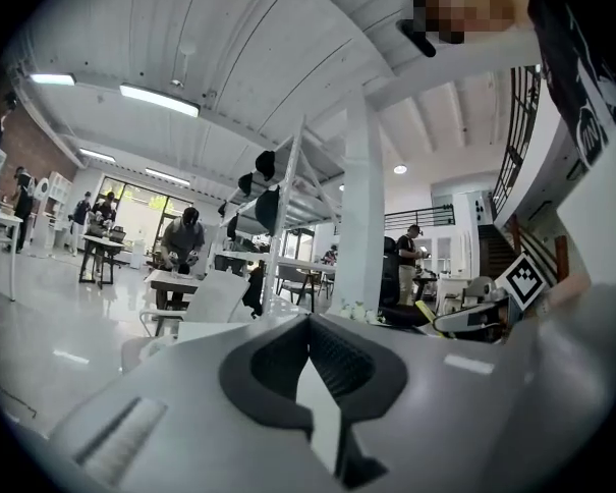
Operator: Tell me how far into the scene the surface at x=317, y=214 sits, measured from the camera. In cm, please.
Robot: Maybe 132.9 cm.
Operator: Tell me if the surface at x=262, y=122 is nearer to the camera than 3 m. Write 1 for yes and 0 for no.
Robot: 1
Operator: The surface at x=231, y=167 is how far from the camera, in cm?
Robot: Somewhere near 327.2 cm.
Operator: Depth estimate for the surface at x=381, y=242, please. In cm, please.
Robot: It's 100.0 cm away.
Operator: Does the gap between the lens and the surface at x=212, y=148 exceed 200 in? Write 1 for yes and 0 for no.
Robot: 0
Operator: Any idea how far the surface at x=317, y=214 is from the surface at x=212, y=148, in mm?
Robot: Best guess: 2967 mm.
